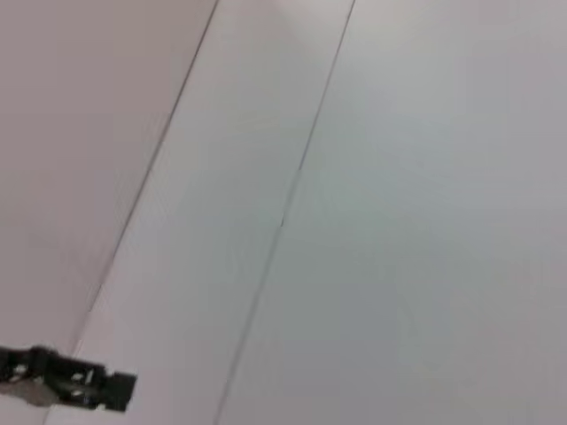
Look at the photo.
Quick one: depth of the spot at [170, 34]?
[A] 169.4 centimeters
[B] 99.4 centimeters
B
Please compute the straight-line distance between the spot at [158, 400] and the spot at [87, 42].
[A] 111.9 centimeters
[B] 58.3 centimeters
B
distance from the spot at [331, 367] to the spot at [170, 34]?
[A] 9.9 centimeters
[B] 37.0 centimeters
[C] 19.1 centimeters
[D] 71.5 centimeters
D
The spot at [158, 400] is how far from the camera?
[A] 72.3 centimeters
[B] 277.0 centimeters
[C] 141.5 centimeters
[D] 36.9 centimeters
A
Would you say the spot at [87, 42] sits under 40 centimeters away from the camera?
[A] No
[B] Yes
A
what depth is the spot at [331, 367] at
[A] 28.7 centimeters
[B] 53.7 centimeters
B
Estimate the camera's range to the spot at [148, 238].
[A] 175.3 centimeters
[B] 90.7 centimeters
B
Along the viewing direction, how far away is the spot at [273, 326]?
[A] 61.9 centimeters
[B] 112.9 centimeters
A
